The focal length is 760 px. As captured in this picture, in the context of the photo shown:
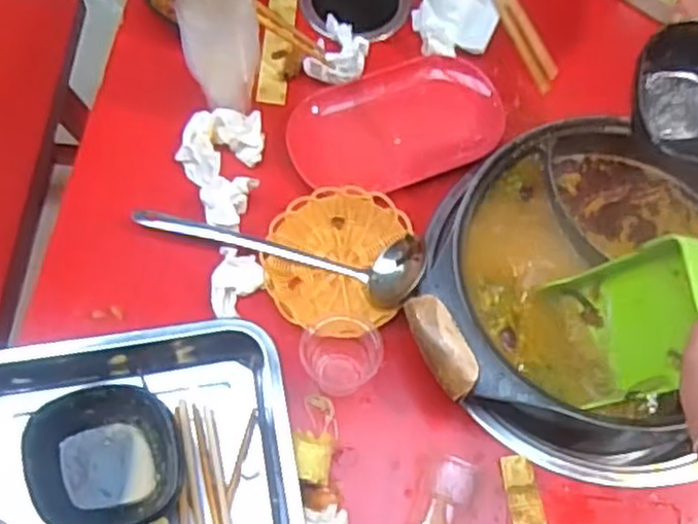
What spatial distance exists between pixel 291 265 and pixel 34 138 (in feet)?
1.961

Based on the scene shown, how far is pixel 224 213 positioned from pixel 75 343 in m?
0.181

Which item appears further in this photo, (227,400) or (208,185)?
(208,185)

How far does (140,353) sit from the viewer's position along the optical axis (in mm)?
686

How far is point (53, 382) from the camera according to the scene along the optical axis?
26.28 inches

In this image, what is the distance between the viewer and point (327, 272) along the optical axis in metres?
0.722

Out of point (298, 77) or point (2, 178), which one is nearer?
point (298, 77)

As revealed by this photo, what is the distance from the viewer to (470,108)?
0.810 metres

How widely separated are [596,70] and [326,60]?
0.979 feet

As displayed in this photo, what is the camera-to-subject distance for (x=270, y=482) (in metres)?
0.626

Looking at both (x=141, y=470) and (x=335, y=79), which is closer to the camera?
(x=141, y=470)

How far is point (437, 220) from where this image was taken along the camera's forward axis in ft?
2.462

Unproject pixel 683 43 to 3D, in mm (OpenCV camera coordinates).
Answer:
(255, -163, 607)

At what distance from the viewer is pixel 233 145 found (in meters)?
0.767

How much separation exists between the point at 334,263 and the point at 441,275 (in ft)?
0.378

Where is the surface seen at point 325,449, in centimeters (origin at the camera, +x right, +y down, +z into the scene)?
(-2.0, 15.9, 62.2)

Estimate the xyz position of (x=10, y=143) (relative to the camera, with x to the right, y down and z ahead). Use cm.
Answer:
(-48.1, -16.2, 110.8)

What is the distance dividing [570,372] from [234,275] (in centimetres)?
31.9

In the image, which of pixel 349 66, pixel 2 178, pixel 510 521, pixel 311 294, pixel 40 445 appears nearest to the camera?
pixel 40 445

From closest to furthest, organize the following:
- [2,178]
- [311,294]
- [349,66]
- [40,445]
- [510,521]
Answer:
[40,445], [510,521], [311,294], [349,66], [2,178]

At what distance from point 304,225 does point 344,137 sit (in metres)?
0.111

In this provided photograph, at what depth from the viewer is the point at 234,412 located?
0.658 metres

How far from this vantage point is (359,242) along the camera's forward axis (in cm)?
73.0
